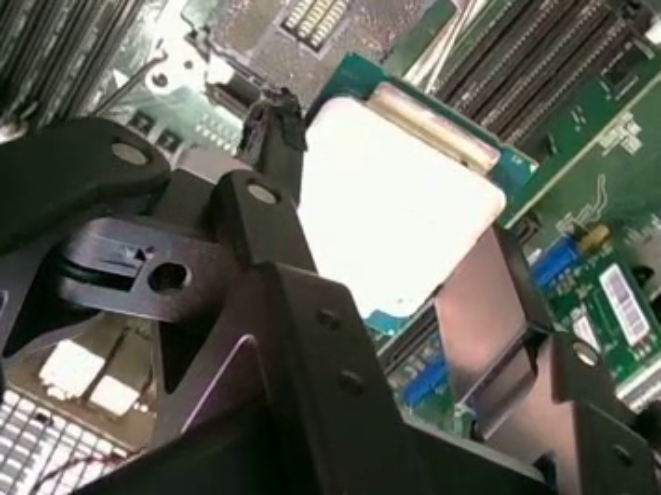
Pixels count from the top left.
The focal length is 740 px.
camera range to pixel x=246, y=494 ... 2.8 inches
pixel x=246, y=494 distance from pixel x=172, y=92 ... 7.4 inches
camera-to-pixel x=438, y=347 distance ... 11.2 inches
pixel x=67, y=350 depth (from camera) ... 10.3 inches
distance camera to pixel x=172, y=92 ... 9.4 inches
